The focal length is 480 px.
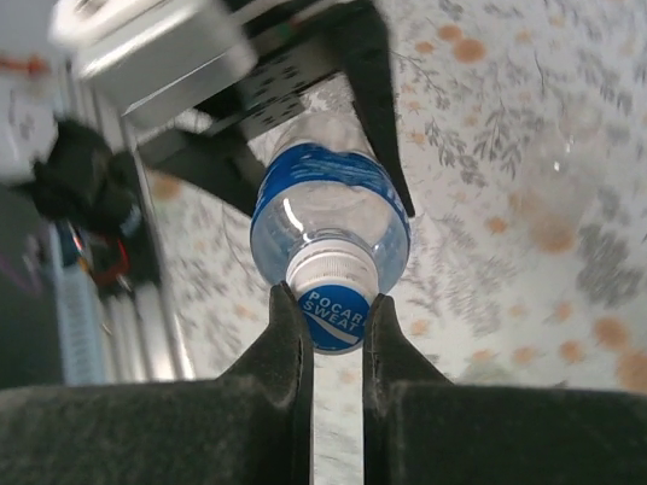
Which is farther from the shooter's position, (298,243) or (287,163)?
(287,163)

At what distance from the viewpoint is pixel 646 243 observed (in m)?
0.433

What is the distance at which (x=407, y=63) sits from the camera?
58.7 centimetres

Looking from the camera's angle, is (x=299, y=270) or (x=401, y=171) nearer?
(x=299, y=270)

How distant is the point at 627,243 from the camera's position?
17.20 inches

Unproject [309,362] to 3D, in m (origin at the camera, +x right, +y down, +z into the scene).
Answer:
(-0.002, 0.022, 0.089)

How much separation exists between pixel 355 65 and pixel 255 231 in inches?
2.90

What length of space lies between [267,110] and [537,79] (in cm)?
43.1

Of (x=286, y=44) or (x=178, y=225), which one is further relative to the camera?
(x=178, y=225)

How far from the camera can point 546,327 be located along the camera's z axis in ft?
1.382

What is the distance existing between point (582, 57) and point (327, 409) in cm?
60.3

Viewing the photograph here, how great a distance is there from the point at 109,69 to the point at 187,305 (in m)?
0.412

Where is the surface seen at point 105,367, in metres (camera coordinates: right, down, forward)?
(-0.224, 0.129, 0.500)

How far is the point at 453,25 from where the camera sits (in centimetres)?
59.9

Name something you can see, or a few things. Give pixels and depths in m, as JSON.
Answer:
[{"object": "bottle cap", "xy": [326, 285], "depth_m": 0.138}]

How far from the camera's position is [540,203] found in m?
0.473

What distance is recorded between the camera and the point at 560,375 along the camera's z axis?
402mm

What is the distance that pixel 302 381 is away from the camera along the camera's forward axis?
0.268ft
